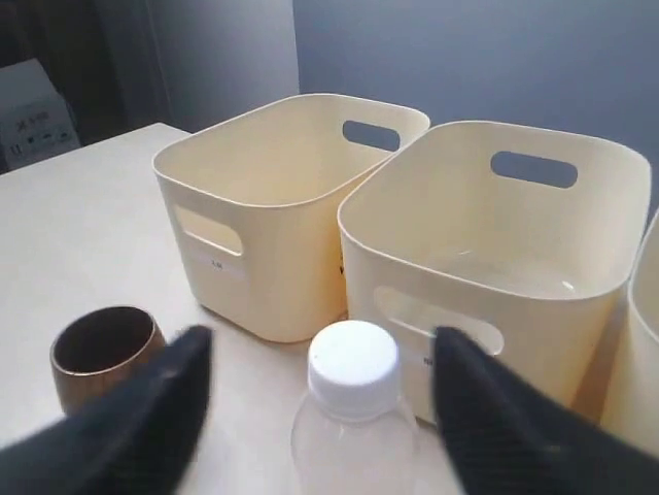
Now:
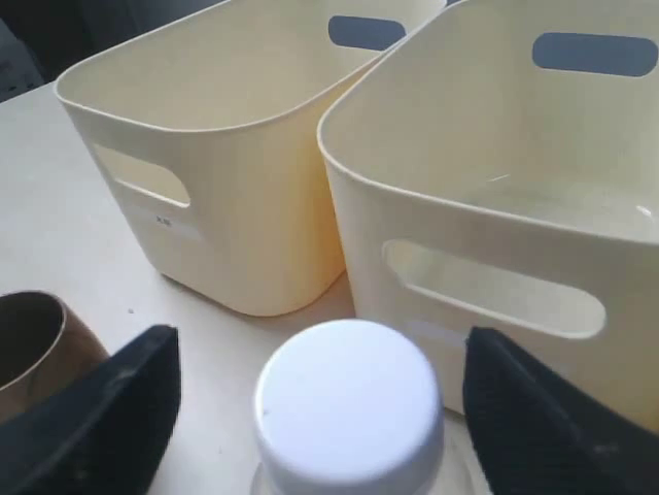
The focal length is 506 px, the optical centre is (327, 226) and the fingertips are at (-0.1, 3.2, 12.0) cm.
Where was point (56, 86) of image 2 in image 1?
[152, 161]
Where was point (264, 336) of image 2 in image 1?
[280, 357]
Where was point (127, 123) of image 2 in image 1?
[209, 195]
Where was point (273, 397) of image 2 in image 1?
[318, 349]
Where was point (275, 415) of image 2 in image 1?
[321, 357]
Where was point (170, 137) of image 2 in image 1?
[240, 208]
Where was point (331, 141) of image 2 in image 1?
[346, 219]
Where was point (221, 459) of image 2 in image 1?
[248, 442]
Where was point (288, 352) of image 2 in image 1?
[325, 334]
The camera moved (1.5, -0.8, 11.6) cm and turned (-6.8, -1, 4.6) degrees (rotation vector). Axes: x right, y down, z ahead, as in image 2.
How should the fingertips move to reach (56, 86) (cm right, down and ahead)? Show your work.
Match in image 1: (152, 161)
Lens distortion: small
With the camera's turn undone = (152, 161) rotated by (6.8, 1, -4.6) degrees = (151, 114)
Shift in x = 151 − 56 = 95 px
Pixels from centre = 151 − 327 = -176 px
Depth = (focal length × move right − pixels from centre × move ahead) ÷ shift = (506 × 1.5 − (-176) × 11.6) ÷ 95 = (759 − (-2041.6)) ÷ 95 = 2800.6 ÷ 95 = 29.5 cm
Right of the camera ≈ -15.6 cm
Down from the camera ≈ -8.1 cm
Offset = (right, down, depth) − fingertips = (-15.6, -8.1, 29.5) − (-0.1, 3.2, 12.0) = (-15.5, -11.3, 17.5) cm
Between the fingers? no
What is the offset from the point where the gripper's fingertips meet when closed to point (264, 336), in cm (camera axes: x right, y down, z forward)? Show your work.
Match in image 1: (280, 357)
Lens distortion: small
With the camera's turn undone = (280, 357) rotated by (6.8, 1, -4.6) degrees = (298, 297)
Shift in y = 297 − 336 = -39 px
Pixels from centre = 297 − 226 = 71 px
Depth = (focal length × move down − pixels from centre × move ahead) ÷ shift = (506 × (-0.8) − 71 × 11.6) ÷ (-39) = (-404.8 − 823.6) ÷ (-39) = -1228.4 ÷ (-39) = 31.5 cm
Right of the camera = (x − centre x) × depth ÷ focal length = (264 − 327) × 31.5 ÷ 506 = -3.9 cm
Down from the camera = (y − centre y) × depth ÷ focal length = (336 − 226) × 31.5 ÷ 506 = 6.8 cm
Offset = (right, down, depth) − fingertips = (-3.9, 6.8, 31.5) − (-0.1, 3.2, 12.0) = (-3.8, 3.6, 19.5) cm
Between the fingers? no
